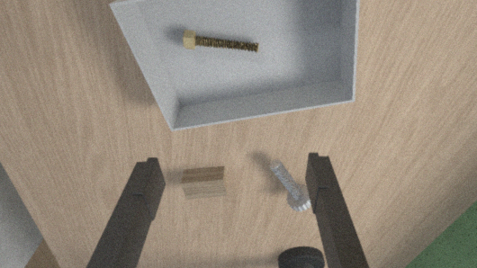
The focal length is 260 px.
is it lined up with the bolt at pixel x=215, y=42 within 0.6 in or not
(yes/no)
no

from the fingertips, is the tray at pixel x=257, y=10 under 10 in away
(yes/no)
yes

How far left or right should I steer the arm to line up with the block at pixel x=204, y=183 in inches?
2.1 in left

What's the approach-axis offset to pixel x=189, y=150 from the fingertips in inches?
6.3 in

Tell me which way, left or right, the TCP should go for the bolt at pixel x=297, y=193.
right

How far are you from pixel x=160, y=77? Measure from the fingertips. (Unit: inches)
6.3 in

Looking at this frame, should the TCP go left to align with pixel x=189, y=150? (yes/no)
yes

